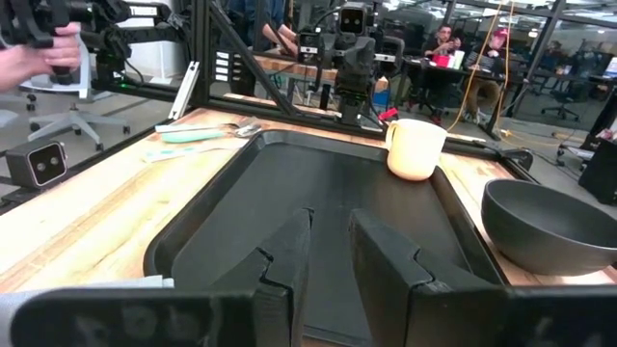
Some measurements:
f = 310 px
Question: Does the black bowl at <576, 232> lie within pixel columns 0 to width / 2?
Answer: no

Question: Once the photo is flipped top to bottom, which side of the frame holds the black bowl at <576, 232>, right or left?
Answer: right

